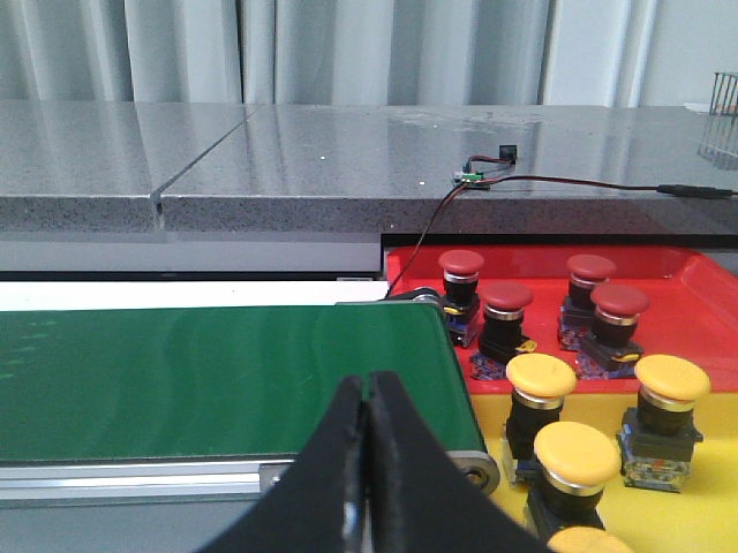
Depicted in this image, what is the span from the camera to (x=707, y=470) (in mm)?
358

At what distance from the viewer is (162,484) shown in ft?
0.892

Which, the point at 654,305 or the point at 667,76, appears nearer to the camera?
the point at 654,305

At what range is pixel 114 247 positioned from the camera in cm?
59.1

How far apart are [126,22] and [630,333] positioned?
1.079 m

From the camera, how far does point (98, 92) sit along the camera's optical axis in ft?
3.822

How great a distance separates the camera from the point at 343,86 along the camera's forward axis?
3.836 feet

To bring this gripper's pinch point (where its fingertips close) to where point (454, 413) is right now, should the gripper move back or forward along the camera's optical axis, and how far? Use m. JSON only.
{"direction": "forward", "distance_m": 0.184}

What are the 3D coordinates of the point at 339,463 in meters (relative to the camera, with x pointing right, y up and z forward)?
(-0.004, -0.028, 0.080)

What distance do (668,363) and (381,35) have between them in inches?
37.05

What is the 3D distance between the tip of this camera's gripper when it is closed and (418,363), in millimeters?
229

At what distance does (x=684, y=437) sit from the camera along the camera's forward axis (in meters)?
0.323

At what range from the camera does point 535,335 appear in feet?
1.638

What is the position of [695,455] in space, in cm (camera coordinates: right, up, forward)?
(21.4, -12.5, 37.1)

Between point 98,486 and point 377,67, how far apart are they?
101.6 cm

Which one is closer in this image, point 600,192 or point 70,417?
point 70,417

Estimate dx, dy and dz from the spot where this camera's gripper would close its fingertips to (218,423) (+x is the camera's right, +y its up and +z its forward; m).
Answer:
(-0.078, -0.051, 0.177)

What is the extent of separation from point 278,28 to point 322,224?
0.678 meters

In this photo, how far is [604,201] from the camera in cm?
56.0

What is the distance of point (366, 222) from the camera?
570mm

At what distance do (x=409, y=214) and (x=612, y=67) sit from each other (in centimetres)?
78.6

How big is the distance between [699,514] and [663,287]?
0.308m

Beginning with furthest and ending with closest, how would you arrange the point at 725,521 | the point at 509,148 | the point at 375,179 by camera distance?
1. the point at 509,148
2. the point at 375,179
3. the point at 725,521

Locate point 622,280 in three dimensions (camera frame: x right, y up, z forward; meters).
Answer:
(0.269, -0.018, 0.598)

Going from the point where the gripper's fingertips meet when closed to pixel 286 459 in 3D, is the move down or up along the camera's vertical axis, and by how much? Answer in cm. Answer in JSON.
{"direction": "down", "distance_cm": 6.1}

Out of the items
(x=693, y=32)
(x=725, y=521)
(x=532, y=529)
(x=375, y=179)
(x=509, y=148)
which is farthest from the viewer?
(x=693, y=32)

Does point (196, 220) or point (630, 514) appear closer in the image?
point (630, 514)
